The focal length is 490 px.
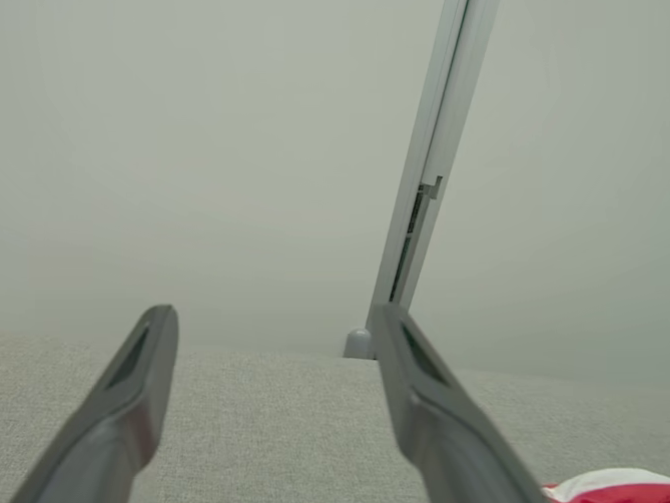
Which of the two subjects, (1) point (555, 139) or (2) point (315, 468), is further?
(1) point (555, 139)

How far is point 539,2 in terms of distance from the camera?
70.0cm

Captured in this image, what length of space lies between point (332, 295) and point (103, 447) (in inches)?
28.37

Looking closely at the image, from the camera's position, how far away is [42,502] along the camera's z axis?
0.055 meters

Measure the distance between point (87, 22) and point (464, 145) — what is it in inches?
21.14

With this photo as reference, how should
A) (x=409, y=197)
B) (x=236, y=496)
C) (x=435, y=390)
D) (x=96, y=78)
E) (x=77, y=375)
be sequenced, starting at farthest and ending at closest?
(x=409, y=197) → (x=96, y=78) → (x=77, y=375) → (x=236, y=496) → (x=435, y=390)

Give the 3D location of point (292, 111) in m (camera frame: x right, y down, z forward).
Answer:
(-0.057, -0.193, 0.687)

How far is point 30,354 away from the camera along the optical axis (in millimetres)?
371

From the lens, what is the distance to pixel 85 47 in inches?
24.24

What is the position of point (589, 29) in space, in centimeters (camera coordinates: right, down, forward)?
(35.1, -30.7, 72.2)

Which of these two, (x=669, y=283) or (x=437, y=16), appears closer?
(x=437, y=16)

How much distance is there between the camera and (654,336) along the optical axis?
0.908 meters

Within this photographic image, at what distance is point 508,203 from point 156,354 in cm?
76.6

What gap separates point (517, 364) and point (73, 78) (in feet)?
2.709

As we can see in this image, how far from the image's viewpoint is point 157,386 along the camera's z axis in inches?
3.18

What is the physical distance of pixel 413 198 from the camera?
761mm

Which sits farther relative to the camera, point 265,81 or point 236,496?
point 265,81

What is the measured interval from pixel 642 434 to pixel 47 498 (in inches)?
19.38

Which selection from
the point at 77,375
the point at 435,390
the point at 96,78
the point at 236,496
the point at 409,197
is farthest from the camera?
the point at 409,197

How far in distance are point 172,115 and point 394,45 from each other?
0.313 m

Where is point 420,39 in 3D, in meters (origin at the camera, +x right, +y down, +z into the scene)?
(0.114, -0.285, 0.689)

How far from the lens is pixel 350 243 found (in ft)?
2.504

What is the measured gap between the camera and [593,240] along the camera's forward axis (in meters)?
0.828
